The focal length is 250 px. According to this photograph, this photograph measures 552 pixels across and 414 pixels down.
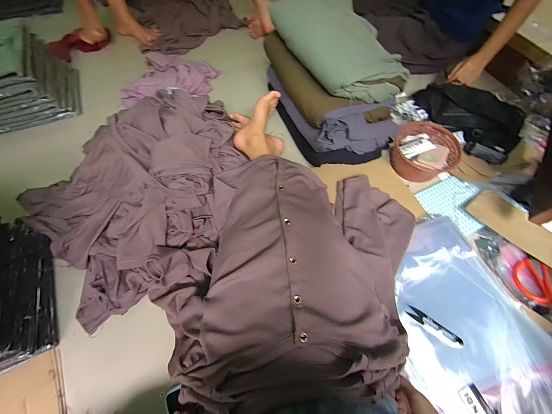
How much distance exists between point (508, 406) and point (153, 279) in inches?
29.94

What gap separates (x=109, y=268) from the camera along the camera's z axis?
59.5 centimetres

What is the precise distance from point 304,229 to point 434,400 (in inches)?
16.17

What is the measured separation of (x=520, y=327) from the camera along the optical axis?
522 mm

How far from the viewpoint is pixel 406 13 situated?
0.923 m

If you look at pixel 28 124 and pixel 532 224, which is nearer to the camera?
pixel 532 224

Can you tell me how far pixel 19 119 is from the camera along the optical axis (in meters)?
0.821

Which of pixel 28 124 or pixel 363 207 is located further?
pixel 28 124

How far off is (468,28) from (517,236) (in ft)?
2.344

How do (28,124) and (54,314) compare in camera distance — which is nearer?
(54,314)

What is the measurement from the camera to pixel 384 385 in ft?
1.200

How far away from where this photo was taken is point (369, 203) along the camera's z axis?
26.87 inches

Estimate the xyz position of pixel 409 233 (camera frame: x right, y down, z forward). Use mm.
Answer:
(344, 67, 639)

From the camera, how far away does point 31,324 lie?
51.3 centimetres

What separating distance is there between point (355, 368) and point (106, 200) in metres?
0.656

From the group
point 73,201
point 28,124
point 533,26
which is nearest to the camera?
point 73,201

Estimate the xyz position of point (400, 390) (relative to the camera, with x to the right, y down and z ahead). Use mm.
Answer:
(216, 317, 431)

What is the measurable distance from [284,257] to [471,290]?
463mm

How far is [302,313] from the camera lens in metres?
0.424

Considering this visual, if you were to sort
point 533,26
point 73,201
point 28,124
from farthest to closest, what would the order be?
point 533,26 → point 28,124 → point 73,201

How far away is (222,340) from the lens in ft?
1.390

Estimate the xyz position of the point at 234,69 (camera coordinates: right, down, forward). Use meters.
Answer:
(-0.168, -0.556, 1.004)

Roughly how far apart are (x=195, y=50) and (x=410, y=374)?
1346 mm
